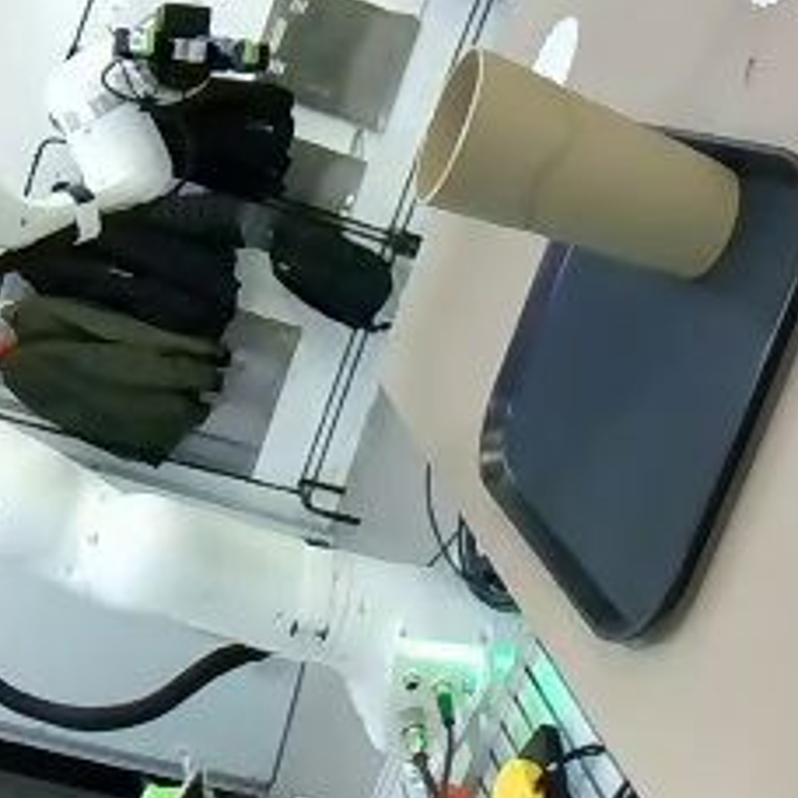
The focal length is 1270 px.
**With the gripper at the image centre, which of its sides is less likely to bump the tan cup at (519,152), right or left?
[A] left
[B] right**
A

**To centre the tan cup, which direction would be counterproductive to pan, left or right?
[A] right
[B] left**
B

